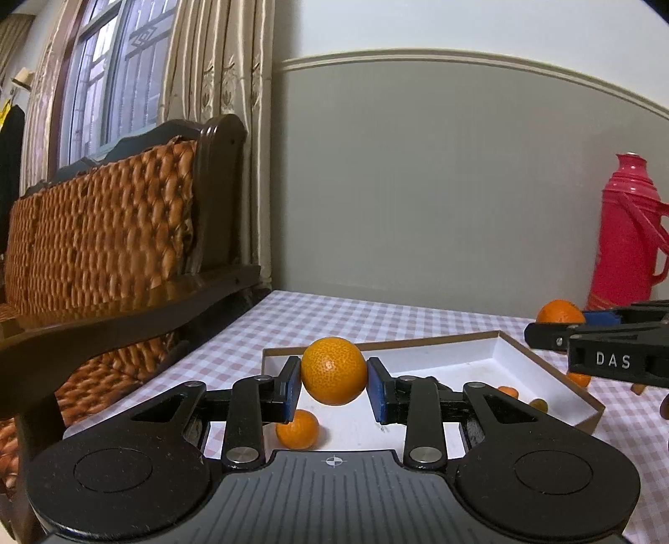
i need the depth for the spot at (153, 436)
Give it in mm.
60 mm, roughly.
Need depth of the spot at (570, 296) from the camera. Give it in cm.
The spot at (570, 296) sits about 55 cm away.
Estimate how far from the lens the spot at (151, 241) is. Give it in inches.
Around 22 in.
